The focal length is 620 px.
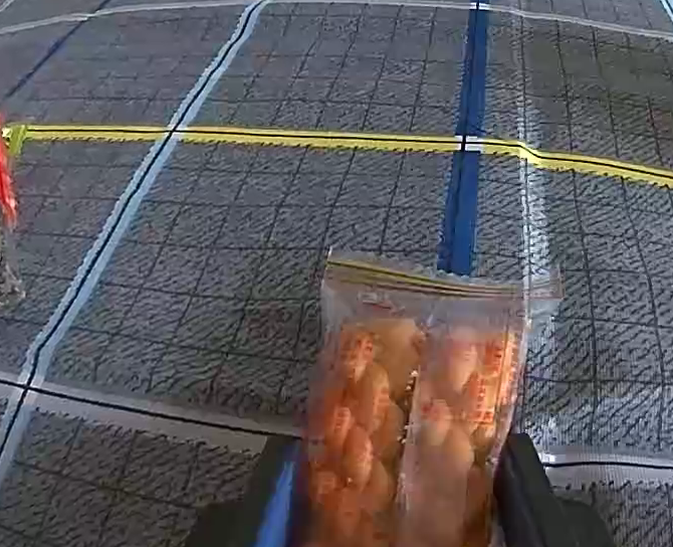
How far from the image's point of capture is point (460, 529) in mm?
98

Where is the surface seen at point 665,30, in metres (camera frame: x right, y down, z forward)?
(0.156, -0.119, 0.251)

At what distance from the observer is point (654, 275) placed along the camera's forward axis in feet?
0.50

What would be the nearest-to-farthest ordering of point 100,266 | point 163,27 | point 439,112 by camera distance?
1. point 100,266
2. point 439,112
3. point 163,27

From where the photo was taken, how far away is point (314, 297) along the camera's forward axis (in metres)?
0.16

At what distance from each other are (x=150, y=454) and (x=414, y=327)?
67 millimetres

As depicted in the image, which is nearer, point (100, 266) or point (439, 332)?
point (439, 332)

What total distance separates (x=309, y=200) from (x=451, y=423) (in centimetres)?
9.4

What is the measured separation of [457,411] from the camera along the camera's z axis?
111 millimetres

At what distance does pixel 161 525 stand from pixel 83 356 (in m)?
0.05

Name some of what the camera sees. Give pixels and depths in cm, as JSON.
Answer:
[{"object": "checked blue-grey tablecloth", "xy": [475, 75], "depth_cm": 22.5}]

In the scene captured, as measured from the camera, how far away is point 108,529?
121mm

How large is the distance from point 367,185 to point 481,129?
1.88 inches

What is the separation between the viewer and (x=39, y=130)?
229 millimetres

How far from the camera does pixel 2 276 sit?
16.0cm

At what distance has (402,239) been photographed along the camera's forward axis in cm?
16.9

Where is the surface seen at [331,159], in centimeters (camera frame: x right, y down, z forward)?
(-0.2, -3.6, 19.6)

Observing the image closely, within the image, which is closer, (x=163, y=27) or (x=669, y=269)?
(x=669, y=269)
